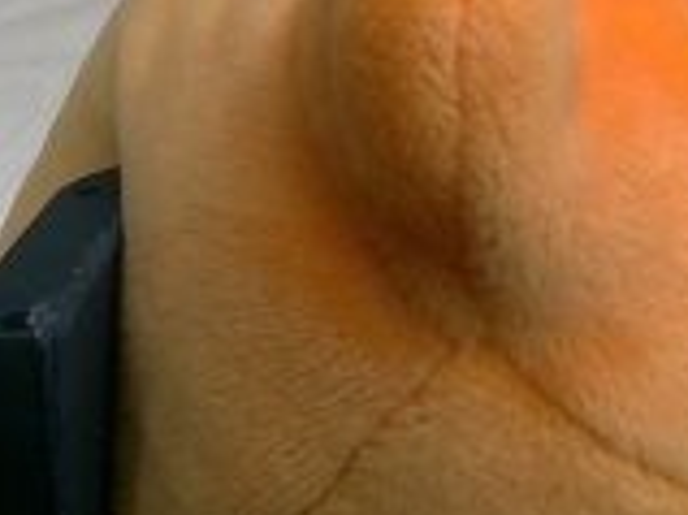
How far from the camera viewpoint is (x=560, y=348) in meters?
0.068

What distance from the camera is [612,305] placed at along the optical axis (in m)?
0.068

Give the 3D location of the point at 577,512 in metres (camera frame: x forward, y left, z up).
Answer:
(0.069, -0.017, -0.018)

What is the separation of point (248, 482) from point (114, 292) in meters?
0.020

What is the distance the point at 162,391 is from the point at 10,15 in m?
0.216

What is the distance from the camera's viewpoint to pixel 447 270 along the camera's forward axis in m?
0.068

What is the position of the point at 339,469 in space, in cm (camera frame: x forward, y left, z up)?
(7.0, 0.0, -1.5)

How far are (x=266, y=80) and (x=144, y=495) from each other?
0.113 ft

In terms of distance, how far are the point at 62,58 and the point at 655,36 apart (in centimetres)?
21.2

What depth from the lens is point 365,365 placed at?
69 mm

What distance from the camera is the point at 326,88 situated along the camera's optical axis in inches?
2.70

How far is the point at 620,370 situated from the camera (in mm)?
69

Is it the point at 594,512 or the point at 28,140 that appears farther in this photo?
the point at 28,140

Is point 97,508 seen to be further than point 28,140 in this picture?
No

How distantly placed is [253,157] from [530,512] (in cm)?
3.3

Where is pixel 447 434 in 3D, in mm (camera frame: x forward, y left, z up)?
(69, -7, -13)

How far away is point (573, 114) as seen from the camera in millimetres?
67

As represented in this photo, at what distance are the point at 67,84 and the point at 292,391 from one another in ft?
0.654

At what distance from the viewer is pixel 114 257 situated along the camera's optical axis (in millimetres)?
80

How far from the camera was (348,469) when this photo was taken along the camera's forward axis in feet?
0.228

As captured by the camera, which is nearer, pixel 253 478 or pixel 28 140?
pixel 253 478
